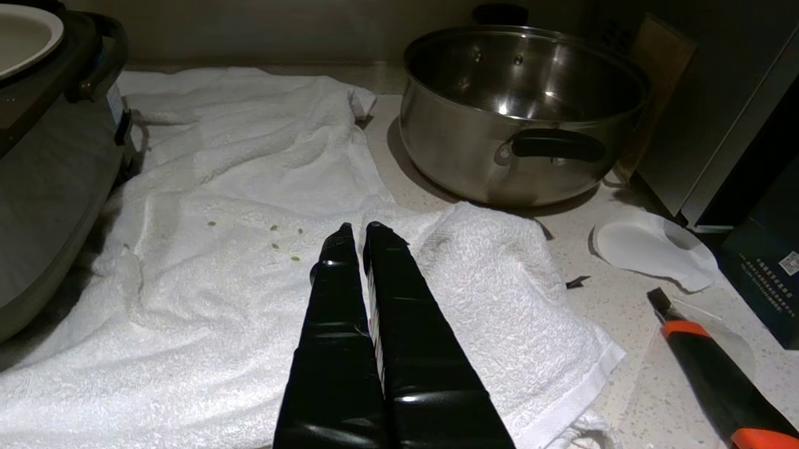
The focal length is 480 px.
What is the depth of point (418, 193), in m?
0.513
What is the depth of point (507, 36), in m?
0.577
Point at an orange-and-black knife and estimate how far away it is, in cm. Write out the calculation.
Location: (726, 385)
Edges: (715, 427), (758, 389)
Size in the image = √((758 - 715)² + (427 - 389)²) = 57 px
Real size ≈ 4.0 cm
Distance from the camera = focal length × real size / size in the image = 480 × 4.0 / 57 = 33.7 cm
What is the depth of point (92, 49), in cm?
38.5
